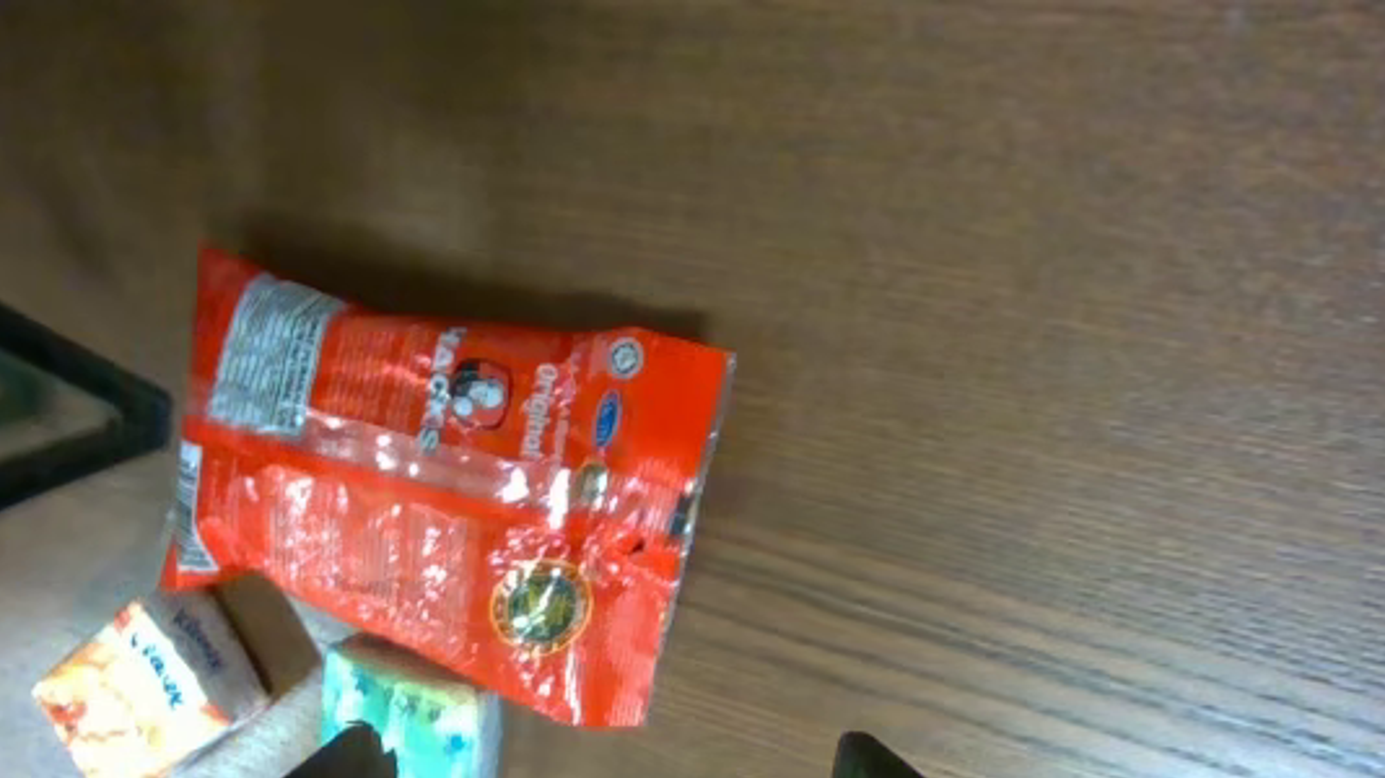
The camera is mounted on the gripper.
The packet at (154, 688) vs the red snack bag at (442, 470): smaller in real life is the packet.
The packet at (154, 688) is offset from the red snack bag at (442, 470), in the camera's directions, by 10.8cm left, 7.3cm down and 6.0cm forward.
